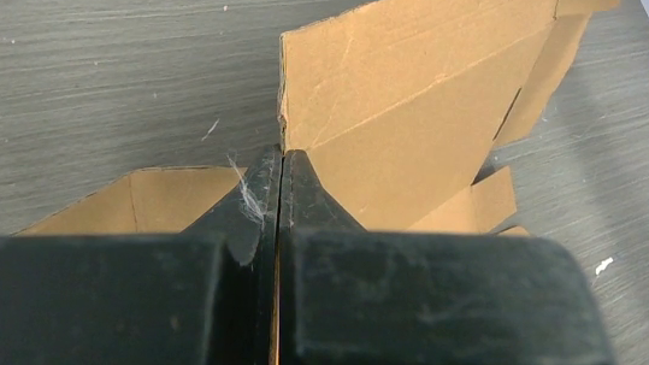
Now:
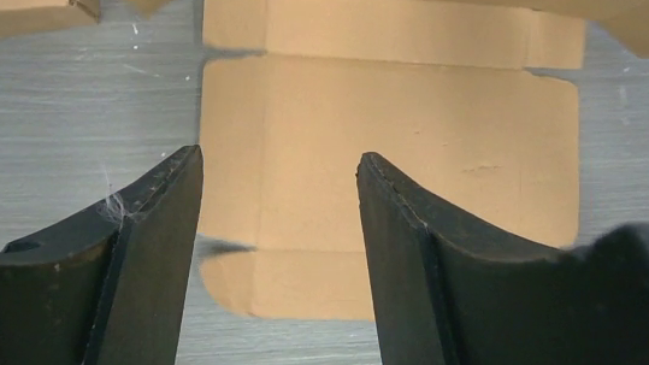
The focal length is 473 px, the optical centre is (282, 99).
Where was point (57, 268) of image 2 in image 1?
on the gripper
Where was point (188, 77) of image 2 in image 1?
hidden
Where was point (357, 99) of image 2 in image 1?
hidden
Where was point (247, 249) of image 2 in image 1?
out of view
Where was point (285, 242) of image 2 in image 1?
out of view
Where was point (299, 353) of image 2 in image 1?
out of view
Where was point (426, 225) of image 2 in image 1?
on the gripper
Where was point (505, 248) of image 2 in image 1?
on the gripper
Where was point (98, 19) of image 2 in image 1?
out of view
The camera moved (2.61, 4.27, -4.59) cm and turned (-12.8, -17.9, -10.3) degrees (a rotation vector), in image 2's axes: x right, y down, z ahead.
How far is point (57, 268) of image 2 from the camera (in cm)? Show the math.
In image 1: it moves with the camera, so can't triangulate
Depth by eye ~ 5.6 cm
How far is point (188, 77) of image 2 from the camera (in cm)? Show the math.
In image 1: hidden, so can't triangulate
Depth by eye ~ 43.7 cm
